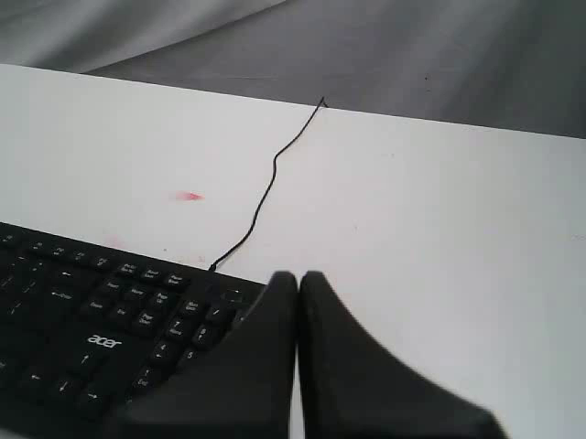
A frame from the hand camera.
Compute the distance along the gripper's forward axis from the finger tips to the keyboard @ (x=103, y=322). Report lengths in inches. Roughly is fine. Just the number.
6
Is the keyboard left or right of the gripper, and by how much? Report lengths in inches. Roughly is fine. Just the number. Positive means right.
-5
